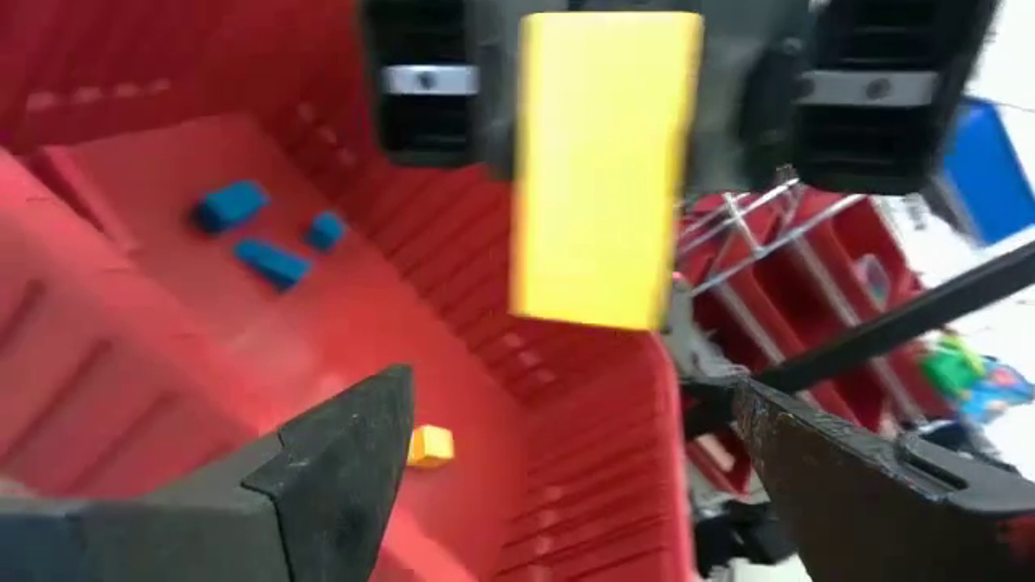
> What is the true length of the blue cube at (232, 204), not its size in pixels? Use a full sentence.
Tip to tip, the blue cube at (232, 204) measures about 0.066 m.
> Is it the blue cube at (232, 204) or the yellow block at (608, 62) that's farther from the camera? Use a full sentence.
Of the blue cube at (232, 204) and the yellow block at (608, 62), the one farther from the camera is the blue cube.
> What's the blue cube at (232, 204)'s width? Use a full sentence.
From the image, the width of the blue cube at (232, 204) is estimated at 0.036 m.
